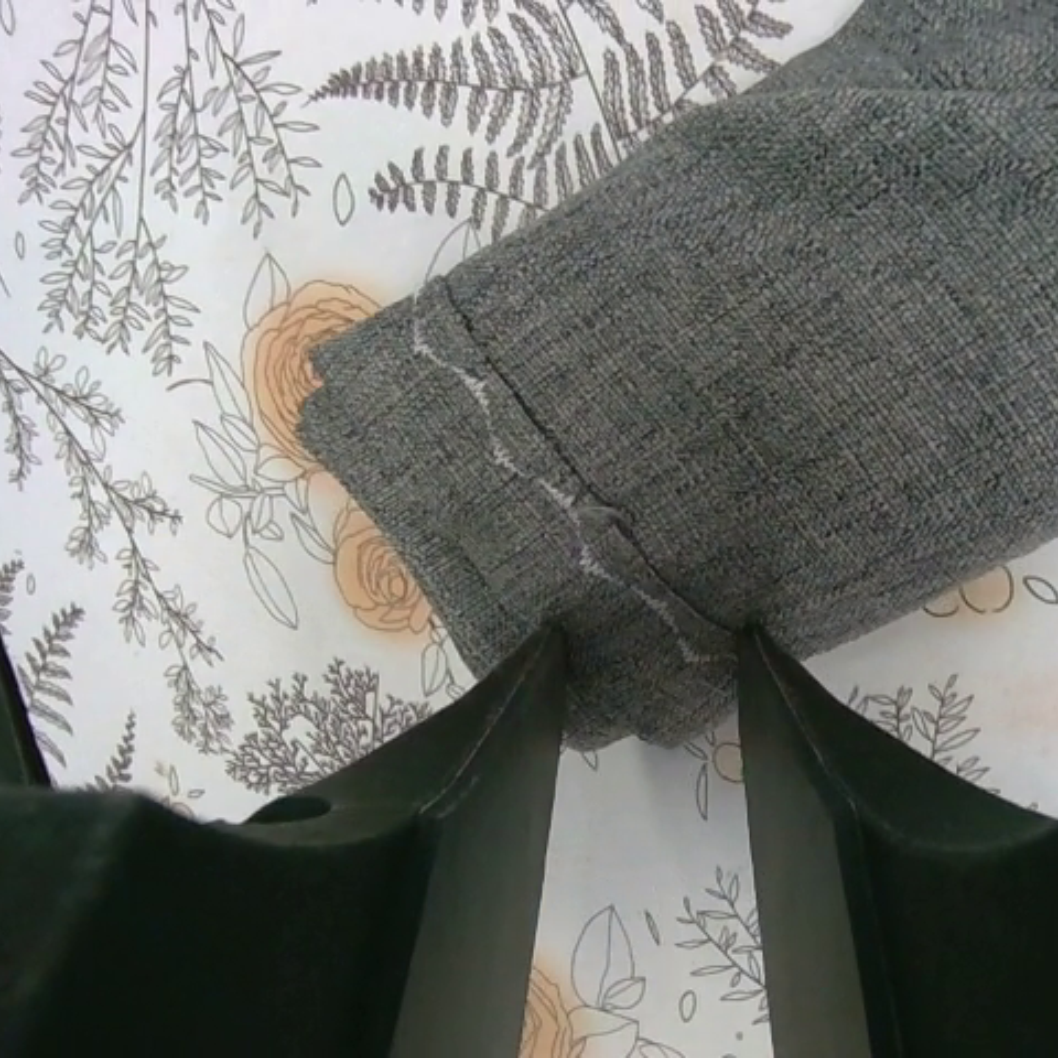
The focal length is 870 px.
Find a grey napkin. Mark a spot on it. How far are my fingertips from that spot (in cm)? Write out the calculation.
Where the fingertips would meet: at (649, 650), depth ≈ 14.9 cm
Grey napkin: at (944, 292), depth ≈ 11.9 cm
Forward = object depth - fingertip depth = 11.9 - 14.9 = -3.0 cm
Right of the fingertips ≈ 4.1 cm
Down from the fingertips ≈ -5.3 cm
Total distance = √(forward² + right² + down²) = √((-3.0)² + 4.1² + (-5.3)²) = 7.3 cm
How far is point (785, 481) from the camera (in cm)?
13.0
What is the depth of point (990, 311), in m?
0.12
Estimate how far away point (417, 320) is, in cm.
14.2
